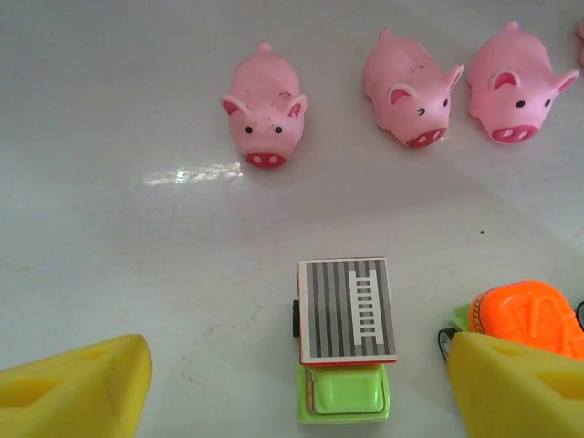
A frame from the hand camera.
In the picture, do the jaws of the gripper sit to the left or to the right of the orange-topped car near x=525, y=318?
left
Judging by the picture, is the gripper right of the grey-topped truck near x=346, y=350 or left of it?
left
